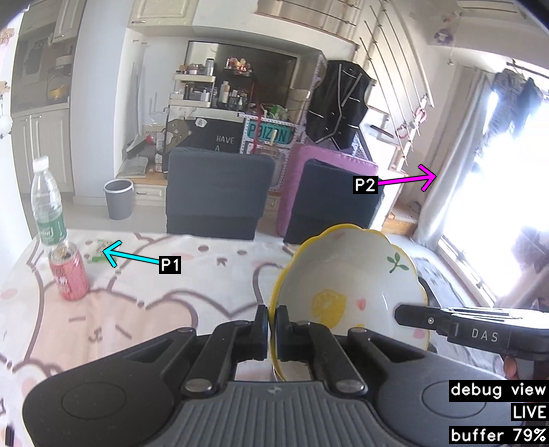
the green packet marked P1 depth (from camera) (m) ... 0.47
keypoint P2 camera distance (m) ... 2.60
